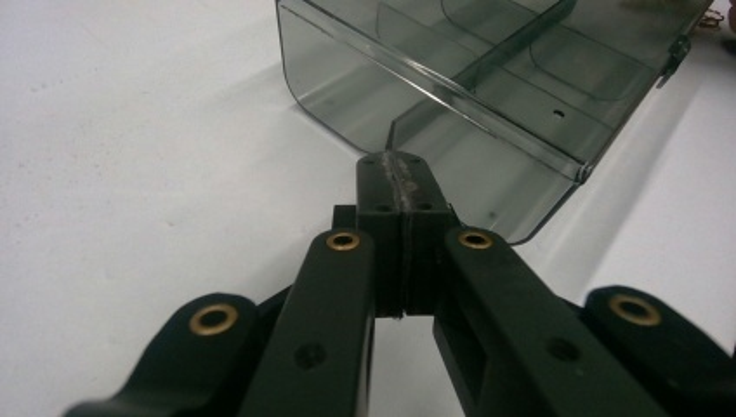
How far back from the lens is pixel column 511, row 261? Answer in millimetres. Reply in plain English.
Roughly 71 millimetres.
Which is the more faraway one, pixel column 657, row 219 or pixel column 261, row 263? Reply in plain English.
That would be pixel column 657, row 219.
Where along the depth axis is pixel column 191, row 86, counting from the camera? Answer in millimetres. Reply in plain English.
Around 175 millimetres.
